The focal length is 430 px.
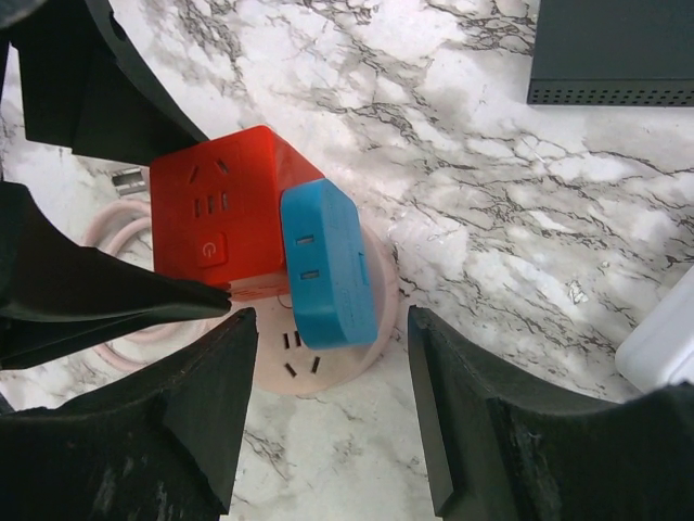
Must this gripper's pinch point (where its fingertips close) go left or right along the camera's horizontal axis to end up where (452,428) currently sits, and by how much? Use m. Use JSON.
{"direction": "right", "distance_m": 0.027}

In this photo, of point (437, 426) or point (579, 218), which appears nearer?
point (437, 426)

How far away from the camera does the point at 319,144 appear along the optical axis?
254 mm

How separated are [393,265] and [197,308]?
109 millimetres

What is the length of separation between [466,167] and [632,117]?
0.266 ft

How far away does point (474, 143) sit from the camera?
0.226m

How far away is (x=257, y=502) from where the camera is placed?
0.776 feet

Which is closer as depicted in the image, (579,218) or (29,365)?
(29,365)

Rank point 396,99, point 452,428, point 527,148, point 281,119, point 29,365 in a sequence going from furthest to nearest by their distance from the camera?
point 281,119 → point 396,99 → point 527,148 → point 29,365 → point 452,428

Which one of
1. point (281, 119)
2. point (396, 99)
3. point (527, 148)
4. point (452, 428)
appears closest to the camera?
point (452, 428)

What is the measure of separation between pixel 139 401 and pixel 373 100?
21.7 centimetres

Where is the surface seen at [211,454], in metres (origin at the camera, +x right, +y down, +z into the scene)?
(-0.033, 0.045, 0.099)

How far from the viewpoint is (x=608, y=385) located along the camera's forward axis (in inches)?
7.60

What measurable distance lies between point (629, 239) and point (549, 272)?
0.128 ft

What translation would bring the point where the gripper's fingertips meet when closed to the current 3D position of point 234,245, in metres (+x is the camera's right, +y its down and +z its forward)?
(-0.038, -0.026, 0.011)

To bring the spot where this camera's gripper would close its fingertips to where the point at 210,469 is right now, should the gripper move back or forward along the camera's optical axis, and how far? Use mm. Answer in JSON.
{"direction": "back", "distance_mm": 50}

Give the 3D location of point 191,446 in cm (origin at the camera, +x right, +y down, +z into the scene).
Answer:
(-3.3, 3.8, 8.7)

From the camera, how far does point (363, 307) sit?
0.569 ft

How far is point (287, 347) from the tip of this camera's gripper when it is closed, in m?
0.071

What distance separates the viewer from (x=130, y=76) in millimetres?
137

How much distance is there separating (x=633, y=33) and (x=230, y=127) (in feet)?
0.731

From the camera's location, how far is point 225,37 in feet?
0.941

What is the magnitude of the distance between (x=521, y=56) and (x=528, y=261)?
0.110 m

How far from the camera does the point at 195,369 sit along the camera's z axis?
92 millimetres

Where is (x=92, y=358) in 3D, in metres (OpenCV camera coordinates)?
(-0.174, 0.064, 0.285)

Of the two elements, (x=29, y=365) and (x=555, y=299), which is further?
(x=555, y=299)

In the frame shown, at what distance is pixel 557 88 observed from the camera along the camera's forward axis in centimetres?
20.1
